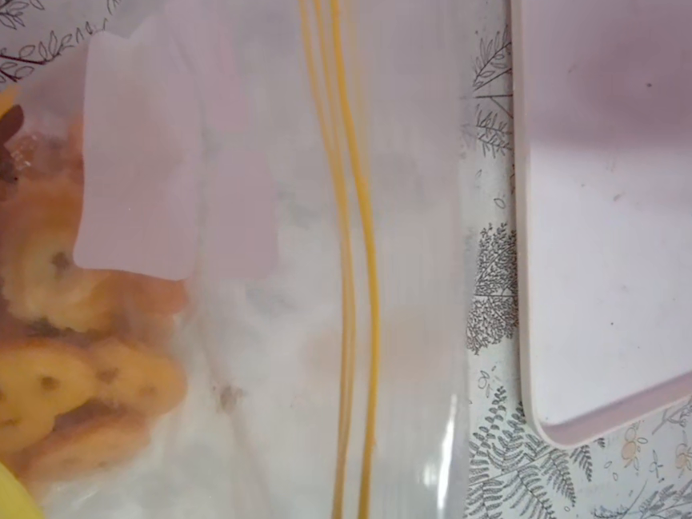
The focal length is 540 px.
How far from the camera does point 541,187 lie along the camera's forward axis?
0.947ft

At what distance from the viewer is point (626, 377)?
0.339 metres

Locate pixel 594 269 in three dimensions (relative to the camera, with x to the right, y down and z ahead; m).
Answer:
(0.137, 0.006, 0.314)

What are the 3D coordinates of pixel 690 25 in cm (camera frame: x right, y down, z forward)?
(19.4, -12.4, 32.5)

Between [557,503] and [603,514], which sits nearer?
[557,503]

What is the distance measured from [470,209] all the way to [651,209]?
131 millimetres

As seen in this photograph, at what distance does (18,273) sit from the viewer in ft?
0.433

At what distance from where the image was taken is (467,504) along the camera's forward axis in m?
0.296

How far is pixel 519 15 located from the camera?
0.264 meters

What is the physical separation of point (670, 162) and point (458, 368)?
177 mm

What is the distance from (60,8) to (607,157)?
0.903ft

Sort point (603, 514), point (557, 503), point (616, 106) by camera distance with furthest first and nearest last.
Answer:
1. point (603, 514)
2. point (557, 503)
3. point (616, 106)

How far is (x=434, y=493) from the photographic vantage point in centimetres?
28.3

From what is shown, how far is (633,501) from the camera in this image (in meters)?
0.365

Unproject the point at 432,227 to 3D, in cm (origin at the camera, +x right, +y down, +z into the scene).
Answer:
(3.9, -1.4, 26.0)

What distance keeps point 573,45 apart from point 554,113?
34 millimetres

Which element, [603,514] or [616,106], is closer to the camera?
[616,106]

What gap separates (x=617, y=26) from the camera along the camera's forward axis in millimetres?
299

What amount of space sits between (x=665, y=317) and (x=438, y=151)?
0.642ft

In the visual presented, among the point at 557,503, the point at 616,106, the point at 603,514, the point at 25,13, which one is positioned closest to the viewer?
the point at 25,13

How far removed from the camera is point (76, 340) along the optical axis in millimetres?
142

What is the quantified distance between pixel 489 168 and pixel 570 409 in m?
0.145
